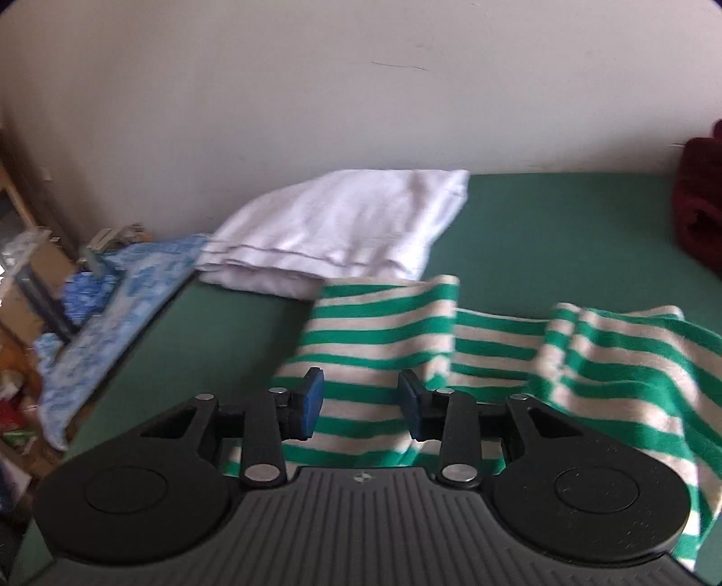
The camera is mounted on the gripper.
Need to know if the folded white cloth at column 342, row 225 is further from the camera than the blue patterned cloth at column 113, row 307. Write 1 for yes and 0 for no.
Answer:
0
